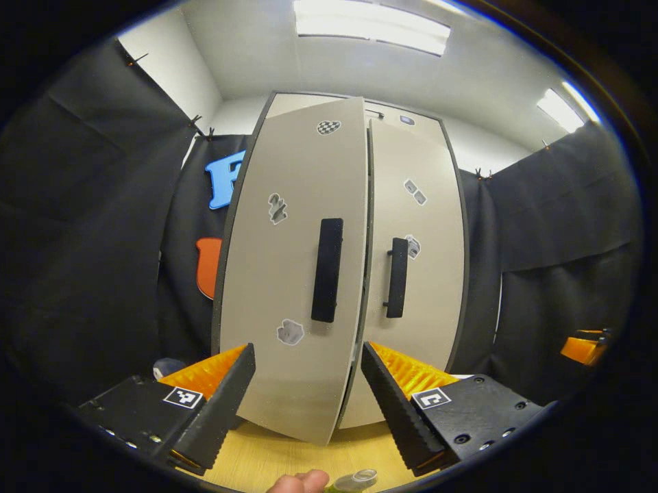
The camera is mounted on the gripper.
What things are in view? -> A pale two-door cabinet with dark handles, gripper fingers, black curtains, large colored letters, ceiling lights, and a person's fingertips on a wooden surface.
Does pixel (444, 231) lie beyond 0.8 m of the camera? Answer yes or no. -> No.
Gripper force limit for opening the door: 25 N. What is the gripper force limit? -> The gripper force limit is 25 N.
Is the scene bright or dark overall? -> Bright
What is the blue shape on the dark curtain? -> A large letter F
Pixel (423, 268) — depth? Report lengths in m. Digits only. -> 0.354
